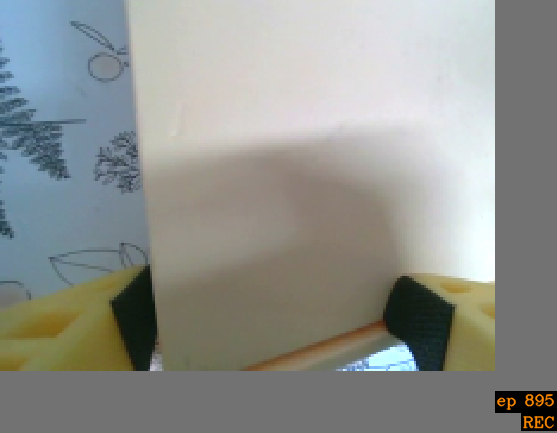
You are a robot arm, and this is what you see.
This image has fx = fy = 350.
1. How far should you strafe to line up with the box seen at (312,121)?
0.4 cm right
